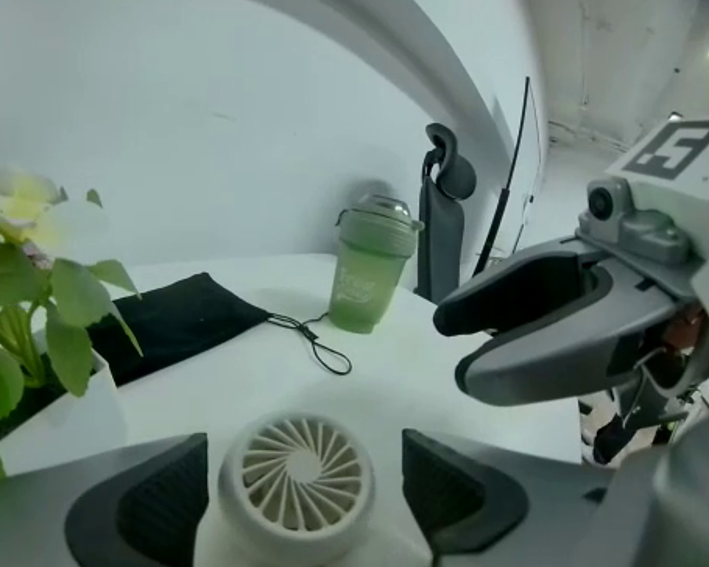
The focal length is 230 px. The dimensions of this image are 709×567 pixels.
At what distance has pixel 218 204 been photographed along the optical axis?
1.442 feet

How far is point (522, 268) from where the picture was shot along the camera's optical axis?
0.442ft

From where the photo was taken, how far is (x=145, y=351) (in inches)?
5.62

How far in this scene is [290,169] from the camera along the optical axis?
53.9 cm

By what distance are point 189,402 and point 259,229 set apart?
1.564 feet

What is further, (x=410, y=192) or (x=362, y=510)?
(x=410, y=192)

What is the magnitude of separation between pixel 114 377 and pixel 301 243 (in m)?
0.569

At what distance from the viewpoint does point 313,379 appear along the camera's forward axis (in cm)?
18.8

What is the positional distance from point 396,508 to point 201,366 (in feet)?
0.583

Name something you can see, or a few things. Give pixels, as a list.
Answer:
- fan (296, 474)

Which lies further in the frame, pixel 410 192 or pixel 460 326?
pixel 410 192

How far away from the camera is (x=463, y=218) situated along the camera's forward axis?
2.900 ft

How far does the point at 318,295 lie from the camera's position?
0.363 meters

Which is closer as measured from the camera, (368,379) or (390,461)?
(390,461)

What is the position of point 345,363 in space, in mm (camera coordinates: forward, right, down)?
(221, -8, 78)

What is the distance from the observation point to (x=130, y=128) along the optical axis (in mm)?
260

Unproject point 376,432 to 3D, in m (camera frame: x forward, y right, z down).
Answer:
(0.154, 0.020, 0.109)

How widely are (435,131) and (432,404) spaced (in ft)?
2.132
